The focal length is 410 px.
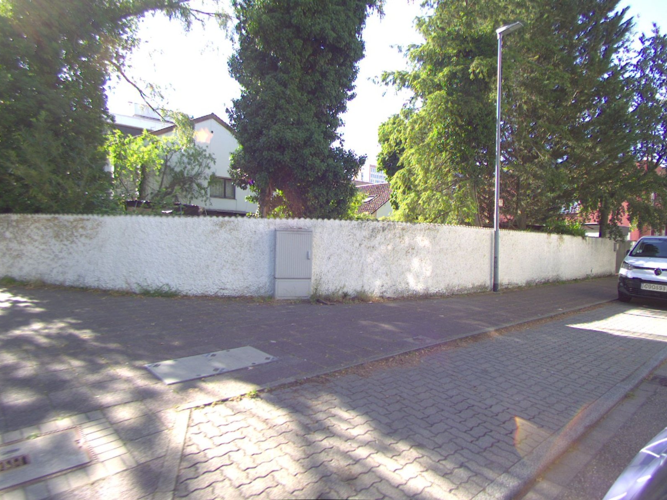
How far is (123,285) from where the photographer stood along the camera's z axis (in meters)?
8.55

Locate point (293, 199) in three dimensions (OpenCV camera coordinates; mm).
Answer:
(-1060, -1292, 11000)

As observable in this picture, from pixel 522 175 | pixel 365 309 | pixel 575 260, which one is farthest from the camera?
pixel 522 175

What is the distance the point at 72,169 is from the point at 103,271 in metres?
4.41

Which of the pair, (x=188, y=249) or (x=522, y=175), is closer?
(x=188, y=249)

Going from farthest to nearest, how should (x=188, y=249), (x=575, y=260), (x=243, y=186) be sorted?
1. (x=575, y=260)
2. (x=243, y=186)
3. (x=188, y=249)

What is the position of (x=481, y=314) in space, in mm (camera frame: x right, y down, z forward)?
(2748, 1145, 7768)

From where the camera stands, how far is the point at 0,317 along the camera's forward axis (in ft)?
19.2

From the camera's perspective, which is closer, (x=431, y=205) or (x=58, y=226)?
(x=58, y=226)

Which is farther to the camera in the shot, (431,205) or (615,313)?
(431,205)

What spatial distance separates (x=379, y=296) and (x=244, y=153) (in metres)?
4.33

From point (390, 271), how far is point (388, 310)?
6.24 feet

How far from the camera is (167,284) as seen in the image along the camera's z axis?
8.48 metres

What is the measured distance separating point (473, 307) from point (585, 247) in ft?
37.6

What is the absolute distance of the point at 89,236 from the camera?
8636 mm

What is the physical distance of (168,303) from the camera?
7461 millimetres

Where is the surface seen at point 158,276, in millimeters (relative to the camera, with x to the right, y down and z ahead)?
(-3635, 530, 8505)

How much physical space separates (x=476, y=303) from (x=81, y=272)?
851 cm

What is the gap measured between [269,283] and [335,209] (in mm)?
2315

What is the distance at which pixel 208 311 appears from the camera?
6.87 m

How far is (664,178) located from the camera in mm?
21487

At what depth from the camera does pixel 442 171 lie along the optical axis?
1665 centimetres

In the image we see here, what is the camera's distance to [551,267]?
48.5 feet
